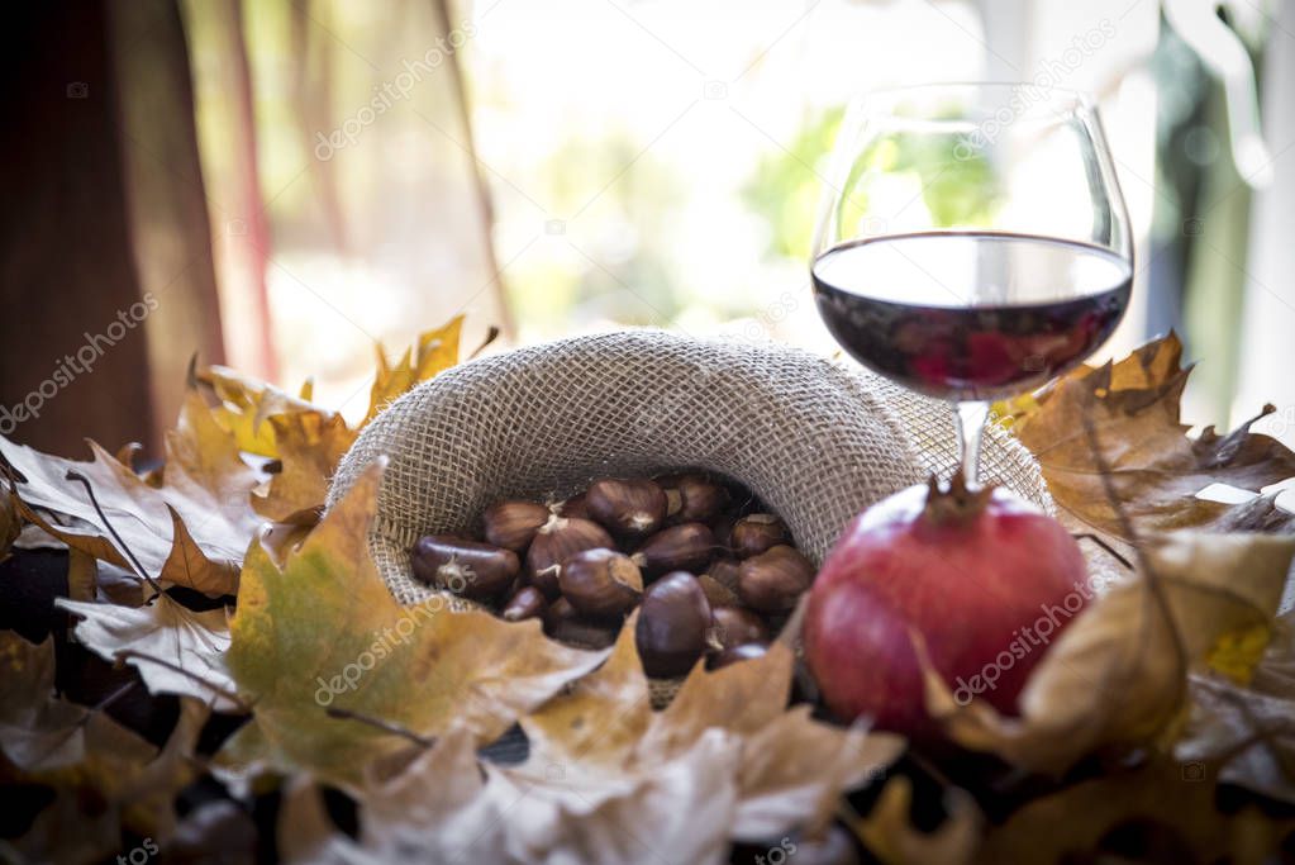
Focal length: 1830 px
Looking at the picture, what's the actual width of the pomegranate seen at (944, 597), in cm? 8.3cm wide.
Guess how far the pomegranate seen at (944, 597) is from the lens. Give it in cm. Approximately 51.4cm.
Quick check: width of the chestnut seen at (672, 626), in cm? The chestnut seen at (672, 626): about 2.1cm.
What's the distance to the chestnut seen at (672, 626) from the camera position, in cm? About 56.0cm.
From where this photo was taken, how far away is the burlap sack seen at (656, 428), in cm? Somewhere near 64.6cm.
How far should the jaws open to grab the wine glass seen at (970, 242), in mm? About 99mm, judging by the image.
